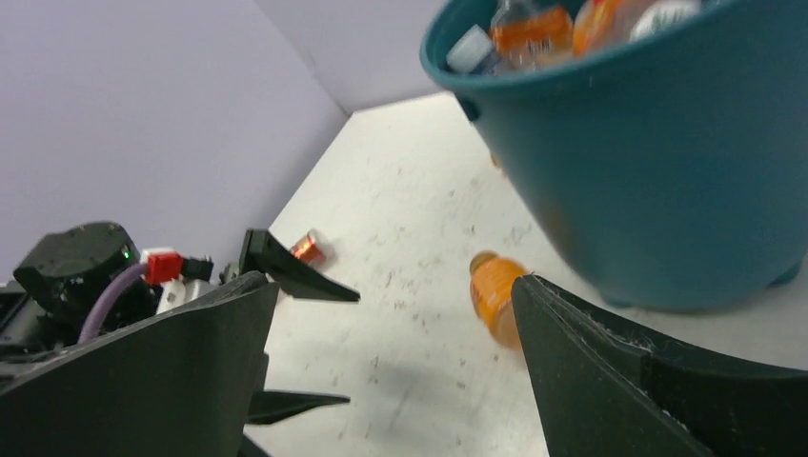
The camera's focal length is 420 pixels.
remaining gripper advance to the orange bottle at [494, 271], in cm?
~14.4 centimetres

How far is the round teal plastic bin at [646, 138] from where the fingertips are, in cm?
~14.5 centimetres

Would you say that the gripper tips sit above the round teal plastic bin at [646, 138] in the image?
No

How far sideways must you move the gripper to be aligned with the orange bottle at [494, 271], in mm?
Right: 94 millimetres

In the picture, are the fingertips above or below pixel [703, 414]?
Above

